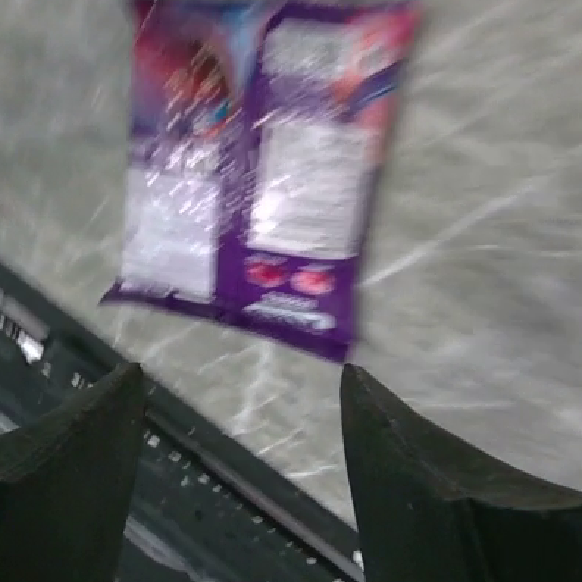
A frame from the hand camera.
What would you say the width of the purple candy bag seen at (265,96) is? Give it in centimetres. Use a full sentence. For the purple candy bag seen at (265,96), the width is 11.8 cm.
